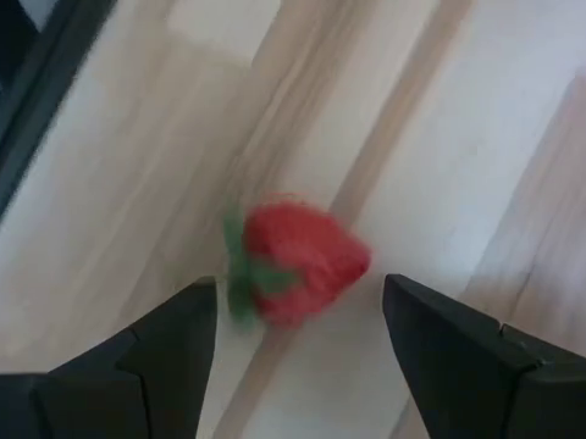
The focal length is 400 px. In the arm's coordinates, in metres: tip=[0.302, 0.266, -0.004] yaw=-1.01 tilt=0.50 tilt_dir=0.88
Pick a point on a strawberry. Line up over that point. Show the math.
Strawberry: at (299, 257)
Where the gripper would land: (303, 289)
Error right in the image ≈ -0.001 m
Error up in the image ≈ 0.009 m
Image right, in the arm's axes = (cos(yaw), sin(yaw)) = (cos(-1.01), sin(-1.01)) = (0.532, -0.847)
Image up, in the arm's axes = (-sin(yaw), cos(yaw)) = (0.847, 0.532)
Move = error right × image right + error up × image up = -0.001 × (0.532, -0.847) + 0.009 × (0.847, 0.532) = (0.007, 0.006) m
New position = tip + move = (0.302, 0.266) + (0.007, 0.006) = (0.309, 0.272) m
Distance to move = √(0.007² + 0.006²) = 0.009 m
Lined up before moving (within 0.02 m)? 0.009 < 0.02, so yes
